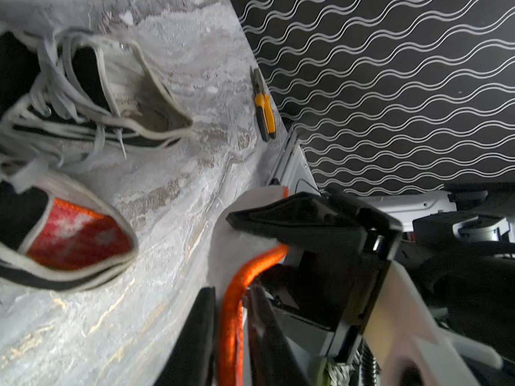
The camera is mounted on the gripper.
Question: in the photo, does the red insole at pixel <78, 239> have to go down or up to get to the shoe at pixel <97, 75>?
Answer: Up.

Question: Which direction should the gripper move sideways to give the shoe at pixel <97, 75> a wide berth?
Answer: Right.

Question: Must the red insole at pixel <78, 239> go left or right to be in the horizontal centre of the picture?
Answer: Right.

